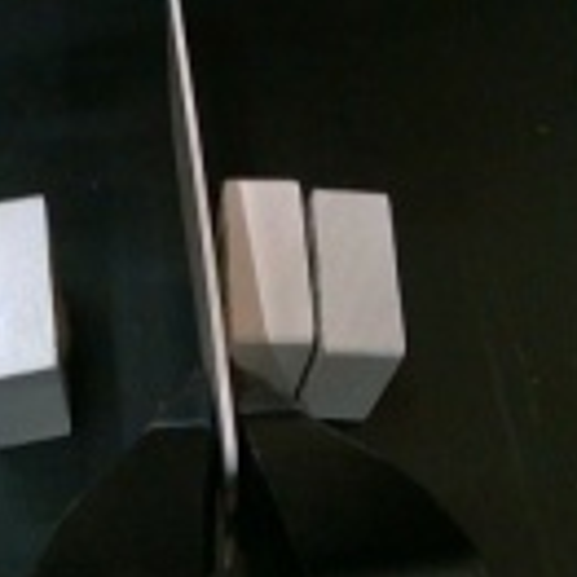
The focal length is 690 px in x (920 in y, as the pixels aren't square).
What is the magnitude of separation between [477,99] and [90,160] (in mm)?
156

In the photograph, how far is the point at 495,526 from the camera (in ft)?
0.739

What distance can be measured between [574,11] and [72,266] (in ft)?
0.765

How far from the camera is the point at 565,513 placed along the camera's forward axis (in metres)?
0.231

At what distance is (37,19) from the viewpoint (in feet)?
0.875

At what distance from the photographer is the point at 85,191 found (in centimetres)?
24.2

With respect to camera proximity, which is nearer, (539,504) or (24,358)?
(24,358)

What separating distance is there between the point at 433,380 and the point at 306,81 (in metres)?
0.102

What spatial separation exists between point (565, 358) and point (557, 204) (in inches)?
1.93

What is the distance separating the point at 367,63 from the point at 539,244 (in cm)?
8.5

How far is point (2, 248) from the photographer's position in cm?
18.1

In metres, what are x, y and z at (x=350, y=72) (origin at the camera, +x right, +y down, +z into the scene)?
(0.024, -0.065, 0.283)

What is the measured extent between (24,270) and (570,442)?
0.180 m

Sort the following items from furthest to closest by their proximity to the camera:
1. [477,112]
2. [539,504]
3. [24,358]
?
[477,112] > [539,504] > [24,358]

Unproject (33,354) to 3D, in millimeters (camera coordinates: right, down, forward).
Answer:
(-66, 13, 172)

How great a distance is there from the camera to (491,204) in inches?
10.66

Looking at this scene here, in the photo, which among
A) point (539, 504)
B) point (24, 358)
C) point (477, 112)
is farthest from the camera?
point (477, 112)

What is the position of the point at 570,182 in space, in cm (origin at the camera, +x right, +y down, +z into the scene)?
(10.8, -3.1, 28.1)

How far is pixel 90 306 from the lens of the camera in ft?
0.743

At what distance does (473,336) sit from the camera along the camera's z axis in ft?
0.816

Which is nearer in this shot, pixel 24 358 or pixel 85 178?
pixel 24 358

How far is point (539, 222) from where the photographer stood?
27.2cm
